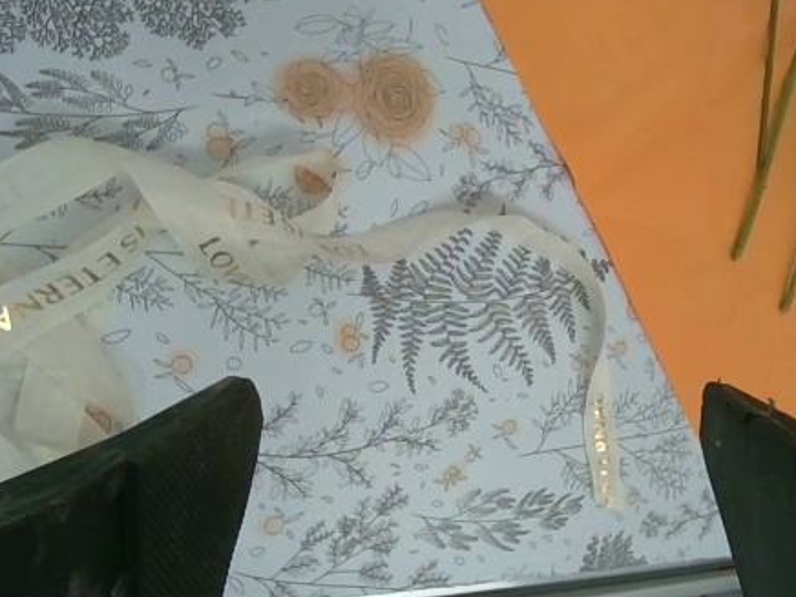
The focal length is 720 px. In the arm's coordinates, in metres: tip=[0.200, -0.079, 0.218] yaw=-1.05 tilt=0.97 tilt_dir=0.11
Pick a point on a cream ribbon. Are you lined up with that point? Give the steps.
Cream ribbon: pixel (168, 230)
Spot straight below the gripper: (255, 341)
Gap right in the image ≈ -0.041 m
Gap up in the image ≈ 0.047 m
Image right, in the arm's axes = (cos(yaw), sin(yaw)) = (cos(-1.05), sin(-1.05)) = (0.498, -0.867)
Image up, in the arm's axes = (-sin(yaw), cos(yaw)) = (0.867, 0.498)
Move = gap right × image right + gap up × image up = -0.041 × (0.498, -0.867) + 0.047 × (0.867, 0.498) = (0.020, 0.059) m
New position = tip + move = (0.200, -0.079) + (0.020, 0.059) = (0.220, -0.020) m
Length of the move = √(0.020² + 0.059²) = 0.062 m
Lined up (within 0.02 m)? 0.062 ≥ 0.02, so no
